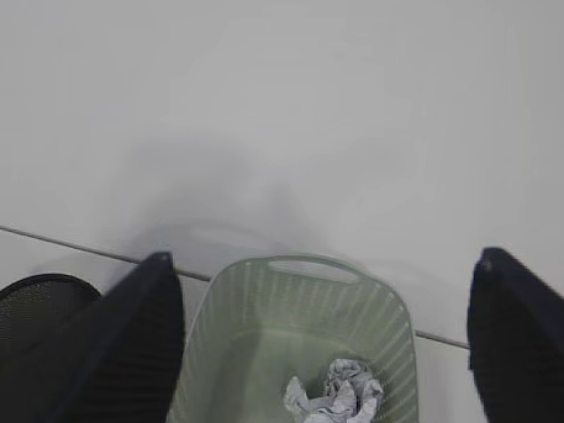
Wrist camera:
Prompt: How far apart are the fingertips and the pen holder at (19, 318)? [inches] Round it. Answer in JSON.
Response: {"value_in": 14}

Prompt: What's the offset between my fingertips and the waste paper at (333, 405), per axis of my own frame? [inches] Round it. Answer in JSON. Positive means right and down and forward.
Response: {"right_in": 0, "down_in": 10, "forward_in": 8}

